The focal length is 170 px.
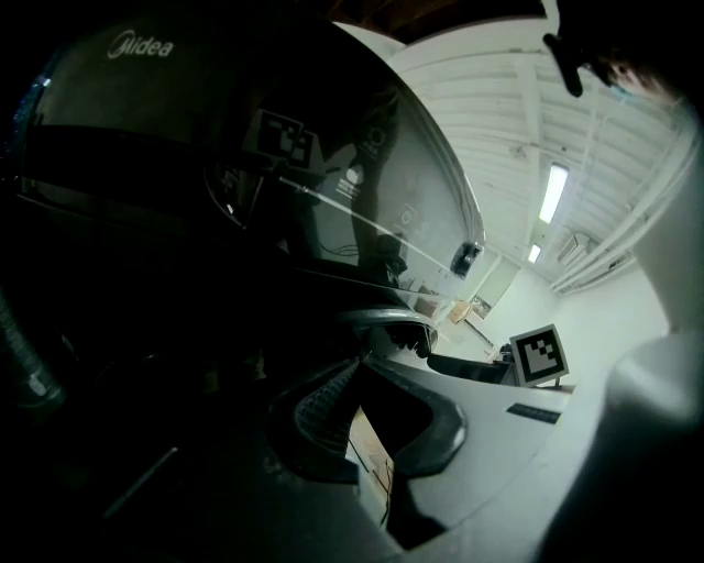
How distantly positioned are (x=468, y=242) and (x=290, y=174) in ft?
0.794

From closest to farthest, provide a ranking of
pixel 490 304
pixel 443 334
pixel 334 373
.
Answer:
pixel 334 373 < pixel 443 334 < pixel 490 304

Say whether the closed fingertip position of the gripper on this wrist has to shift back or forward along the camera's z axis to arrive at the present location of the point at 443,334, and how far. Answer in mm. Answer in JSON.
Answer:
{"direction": "forward", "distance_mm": 2825}

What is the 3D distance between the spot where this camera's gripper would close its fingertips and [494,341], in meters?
5.446

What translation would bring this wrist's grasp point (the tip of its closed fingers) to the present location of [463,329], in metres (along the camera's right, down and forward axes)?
(2.850, 1.268, 3.732)

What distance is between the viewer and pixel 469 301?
459.9cm

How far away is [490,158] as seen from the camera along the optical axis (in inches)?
66.51

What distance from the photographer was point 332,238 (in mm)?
103

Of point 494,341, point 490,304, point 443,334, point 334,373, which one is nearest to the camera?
point 334,373

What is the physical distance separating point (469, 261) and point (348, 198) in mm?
215

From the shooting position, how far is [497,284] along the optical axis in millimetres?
4104

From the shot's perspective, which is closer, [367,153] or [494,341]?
[367,153]

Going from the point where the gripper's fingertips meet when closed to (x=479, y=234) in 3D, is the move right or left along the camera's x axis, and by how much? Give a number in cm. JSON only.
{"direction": "right", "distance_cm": 18.9}

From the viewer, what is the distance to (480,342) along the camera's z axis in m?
3.565

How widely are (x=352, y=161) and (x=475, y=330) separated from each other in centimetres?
575.4

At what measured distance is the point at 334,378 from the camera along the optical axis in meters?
0.081

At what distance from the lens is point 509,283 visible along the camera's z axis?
3.782 metres

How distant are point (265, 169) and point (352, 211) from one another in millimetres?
56

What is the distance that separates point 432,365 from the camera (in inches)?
9.20

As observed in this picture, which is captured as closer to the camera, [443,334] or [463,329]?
[443,334]

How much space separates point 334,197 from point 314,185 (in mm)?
15

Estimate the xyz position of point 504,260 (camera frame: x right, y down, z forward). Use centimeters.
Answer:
(459.8, -60.5, 409.9)

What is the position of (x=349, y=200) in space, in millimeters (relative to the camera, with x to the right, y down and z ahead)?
(-4, -50, 99)

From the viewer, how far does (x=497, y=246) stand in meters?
4.221

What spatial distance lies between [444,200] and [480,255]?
14.9 centimetres

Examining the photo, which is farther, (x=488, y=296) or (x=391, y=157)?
(x=488, y=296)

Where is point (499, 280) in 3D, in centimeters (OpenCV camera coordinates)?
(434.7, 4.2, 407.2)
